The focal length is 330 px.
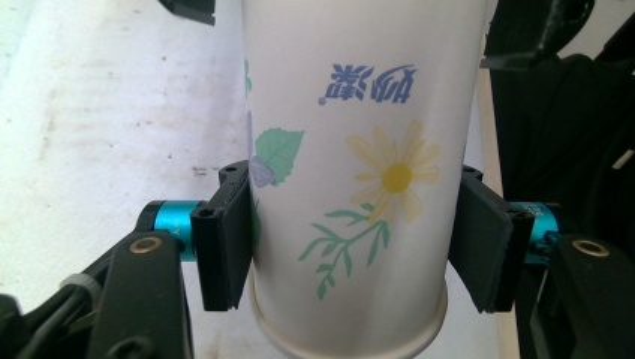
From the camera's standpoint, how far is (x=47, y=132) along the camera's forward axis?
0.654ft

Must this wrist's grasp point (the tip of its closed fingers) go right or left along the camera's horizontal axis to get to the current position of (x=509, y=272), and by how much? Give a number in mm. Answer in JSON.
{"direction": "right", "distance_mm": 33}

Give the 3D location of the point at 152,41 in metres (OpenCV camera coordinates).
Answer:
(-0.110, -0.092, 0.215)

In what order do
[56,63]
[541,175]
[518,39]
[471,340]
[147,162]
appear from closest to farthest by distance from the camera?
[518,39] < [471,340] < [147,162] < [56,63] < [541,175]

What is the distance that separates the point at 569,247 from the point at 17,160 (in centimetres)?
26.7

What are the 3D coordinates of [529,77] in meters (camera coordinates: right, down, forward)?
(0.192, -0.093, 0.292)

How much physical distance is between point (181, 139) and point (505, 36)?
0.17 m

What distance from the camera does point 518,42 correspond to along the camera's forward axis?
0.255 feet

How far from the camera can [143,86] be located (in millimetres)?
206

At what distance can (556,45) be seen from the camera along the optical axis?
7.6cm

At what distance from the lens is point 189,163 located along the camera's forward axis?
190 millimetres

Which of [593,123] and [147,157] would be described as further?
[593,123]

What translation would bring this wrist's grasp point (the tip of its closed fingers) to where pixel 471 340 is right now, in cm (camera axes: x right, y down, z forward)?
(6.7, 7.3, 4.7)

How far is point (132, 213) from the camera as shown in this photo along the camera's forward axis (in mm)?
183

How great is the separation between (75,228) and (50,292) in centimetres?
3.5

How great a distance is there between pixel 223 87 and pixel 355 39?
0.17m

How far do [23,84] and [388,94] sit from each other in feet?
0.85

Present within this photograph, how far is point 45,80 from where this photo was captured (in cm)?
20.9

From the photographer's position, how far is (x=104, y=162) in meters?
0.19

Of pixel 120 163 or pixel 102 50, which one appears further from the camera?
pixel 102 50

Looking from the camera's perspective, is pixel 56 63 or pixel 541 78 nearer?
pixel 56 63

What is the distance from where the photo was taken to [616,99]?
28.0 cm

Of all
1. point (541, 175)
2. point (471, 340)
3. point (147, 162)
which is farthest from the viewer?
point (541, 175)

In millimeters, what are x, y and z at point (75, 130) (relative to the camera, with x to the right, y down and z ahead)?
(-149, -30, 199)

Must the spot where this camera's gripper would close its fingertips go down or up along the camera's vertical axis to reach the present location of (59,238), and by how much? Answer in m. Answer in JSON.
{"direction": "down", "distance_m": 0.026}

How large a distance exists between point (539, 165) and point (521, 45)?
24.8 cm

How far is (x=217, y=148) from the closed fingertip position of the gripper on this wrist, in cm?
10.7
